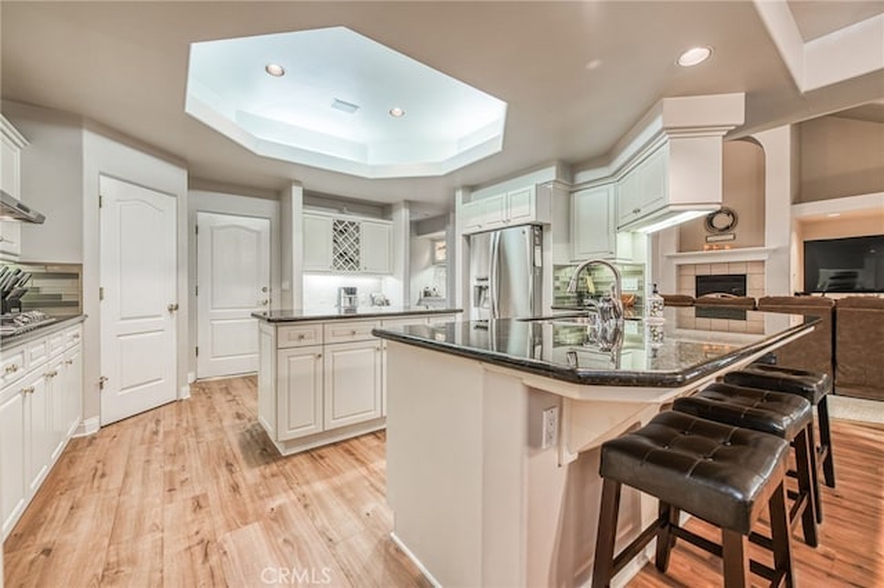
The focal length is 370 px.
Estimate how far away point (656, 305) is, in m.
2.250
